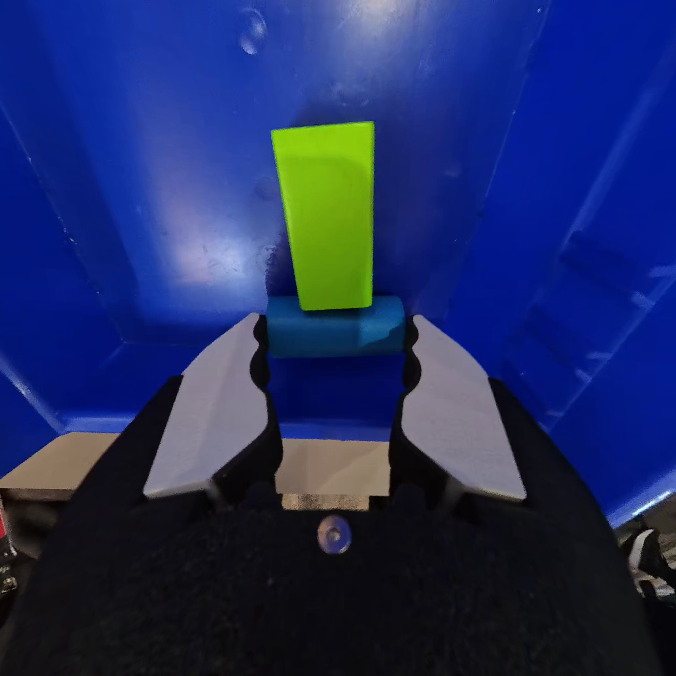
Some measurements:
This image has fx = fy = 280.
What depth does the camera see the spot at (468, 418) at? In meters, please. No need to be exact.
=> 0.08 m.
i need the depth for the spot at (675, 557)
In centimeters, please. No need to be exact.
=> The spot at (675, 557) sits about 191 cm away.
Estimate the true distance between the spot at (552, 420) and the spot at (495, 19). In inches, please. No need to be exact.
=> I'd say 5 in.
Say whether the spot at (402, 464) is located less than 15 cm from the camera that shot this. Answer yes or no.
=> Yes.
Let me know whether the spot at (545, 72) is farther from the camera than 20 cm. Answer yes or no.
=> No.
